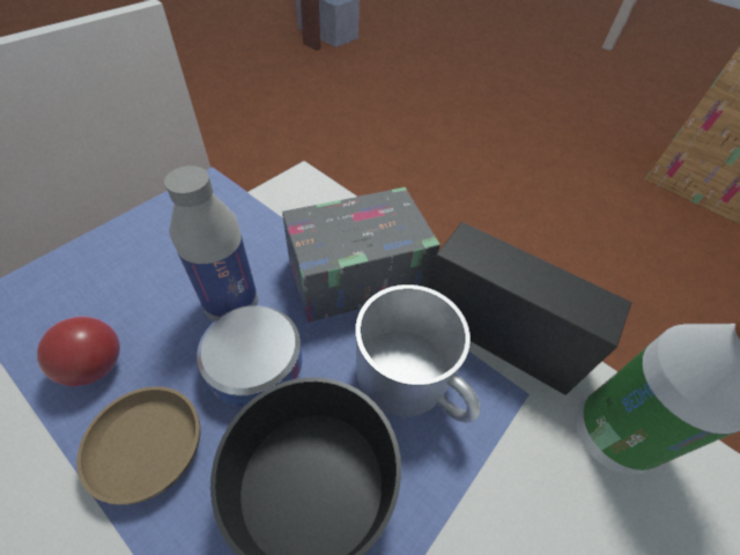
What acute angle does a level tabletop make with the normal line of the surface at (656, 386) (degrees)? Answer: 0
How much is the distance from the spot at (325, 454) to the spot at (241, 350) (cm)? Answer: 10.8
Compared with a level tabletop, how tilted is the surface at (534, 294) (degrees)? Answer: 0
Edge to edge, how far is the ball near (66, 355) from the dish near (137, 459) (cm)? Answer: 2.5
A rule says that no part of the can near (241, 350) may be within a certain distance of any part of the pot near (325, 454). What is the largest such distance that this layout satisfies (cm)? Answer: 1.3
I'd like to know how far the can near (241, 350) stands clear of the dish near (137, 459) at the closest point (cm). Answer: 1.7
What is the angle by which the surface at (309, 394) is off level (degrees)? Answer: 85
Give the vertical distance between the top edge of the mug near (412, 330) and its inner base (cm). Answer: 6.6
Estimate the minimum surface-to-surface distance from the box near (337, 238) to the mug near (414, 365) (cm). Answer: 3.3
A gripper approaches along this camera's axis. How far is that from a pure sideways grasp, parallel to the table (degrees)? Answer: 52
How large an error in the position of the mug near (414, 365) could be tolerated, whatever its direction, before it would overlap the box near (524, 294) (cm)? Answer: 2.2
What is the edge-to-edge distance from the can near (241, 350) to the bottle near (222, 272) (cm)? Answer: 0.5
